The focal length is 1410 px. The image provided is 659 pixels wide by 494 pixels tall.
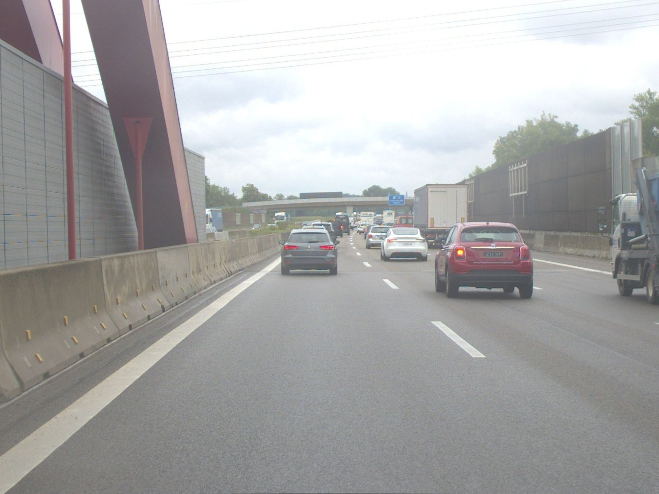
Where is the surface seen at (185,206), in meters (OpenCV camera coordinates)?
(-3.87, -1.09, 37.93)

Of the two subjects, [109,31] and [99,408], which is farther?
[109,31]

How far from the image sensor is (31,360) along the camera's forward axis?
487 inches

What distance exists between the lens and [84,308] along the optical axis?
50.4 ft

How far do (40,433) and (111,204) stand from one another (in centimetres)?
2522

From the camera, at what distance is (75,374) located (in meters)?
13.8

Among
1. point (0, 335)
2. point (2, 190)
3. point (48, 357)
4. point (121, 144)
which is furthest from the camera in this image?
point (121, 144)

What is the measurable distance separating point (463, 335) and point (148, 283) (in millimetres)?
4878

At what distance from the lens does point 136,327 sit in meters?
18.5

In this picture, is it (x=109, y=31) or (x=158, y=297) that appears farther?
(x=109, y=31)

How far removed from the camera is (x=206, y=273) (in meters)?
30.1

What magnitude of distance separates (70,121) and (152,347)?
13.4 metres

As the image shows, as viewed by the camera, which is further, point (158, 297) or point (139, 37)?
point (139, 37)

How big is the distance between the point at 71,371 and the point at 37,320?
82 cm

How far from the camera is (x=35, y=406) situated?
38.0 ft

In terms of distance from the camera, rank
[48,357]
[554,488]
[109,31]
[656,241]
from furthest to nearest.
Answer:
[109,31] → [656,241] → [48,357] → [554,488]

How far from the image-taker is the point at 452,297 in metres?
29.0

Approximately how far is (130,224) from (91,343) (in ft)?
77.1

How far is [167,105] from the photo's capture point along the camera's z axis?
111ft

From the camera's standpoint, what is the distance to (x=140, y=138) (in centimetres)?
3499

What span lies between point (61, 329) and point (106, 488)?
616cm

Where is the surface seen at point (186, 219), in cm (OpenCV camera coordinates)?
(-390, -76, 3864)

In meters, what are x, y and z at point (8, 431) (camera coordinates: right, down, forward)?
(-2.35, 1.34, 10.33)
